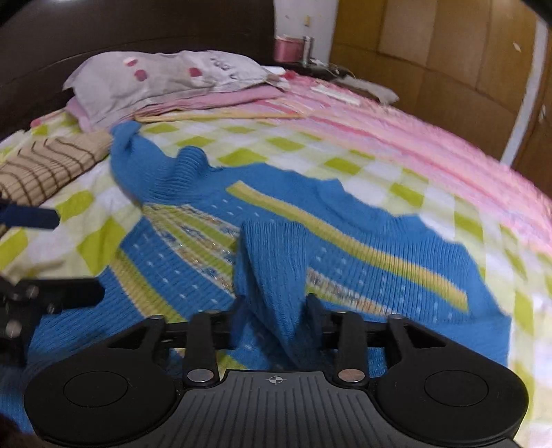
(1) The spot at pixel [278, 115] is how far from the camera? Answer in a sentence.
Solution: The camera is separated from the spot at pixel [278, 115] by 0.615 m.
(2) The spot at pixel [257, 45] and the spot at pixel [431, 309]: which one is nearer to the camera? Answer in a sentence.
Solution: In the comparison between the spot at pixel [257, 45] and the spot at pixel [431, 309], the closer to the camera is the spot at pixel [431, 309].
(3) Depth-wise, which is further back, the spot at pixel [164, 299] or the spot at pixel [175, 243]? Answer in a sentence.
Solution: Of the spot at pixel [164, 299] and the spot at pixel [175, 243], the one with the larger depth is the spot at pixel [175, 243].
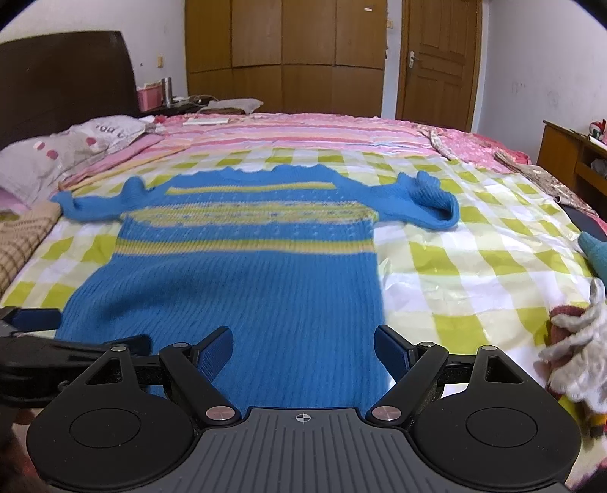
(4) The spot at pixel [117, 393] is how far from the camera? Answer in a sentence.
Solution: The camera is separated from the spot at pixel [117, 393] by 0.055 m.
(5) The spot at pixel [182, 323] and the spot at pixel [263, 405]: which one is nearer to the camera? Answer in a sentence.
Solution: In the comparison between the spot at pixel [182, 323] and the spot at pixel [263, 405], the closer to the camera is the spot at pixel [263, 405].
(6) Depth-wise, which is further back, the spot at pixel [239, 358] or the spot at pixel [191, 53]? Answer in a sentence.
Solution: Of the spot at pixel [239, 358] and the spot at pixel [191, 53], the one with the larger depth is the spot at pixel [191, 53].
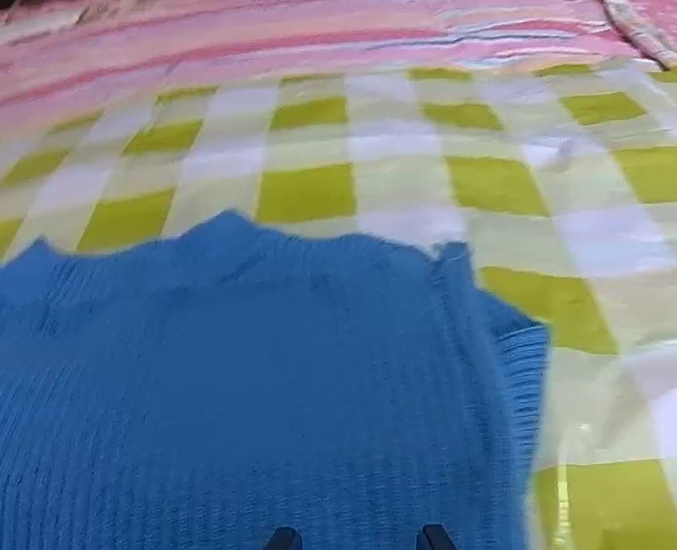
(7) The spot at pixel [87, 11] is how far from the camera? Answer in a sentence.
Solution: The camera is separated from the spot at pixel [87, 11] by 1.034 m.
(8) The spot at pixel [362, 497] and the spot at pixel [317, 315]: which one is nearer to the camera? Answer in a sentence.
Solution: In the comparison between the spot at pixel [362, 497] and the spot at pixel [317, 315], the closer to the camera is the spot at pixel [362, 497].
(9) Depth-wise, which is further back, the spot at pixel [460, 118] or the spot at pixel [234, 216]? Answer in a sentence.
Solution: Of the spot at pixel [460, 118] and the spot at pixel [234, 216], the one with the larger depth is the spot at pixel [460, 118].
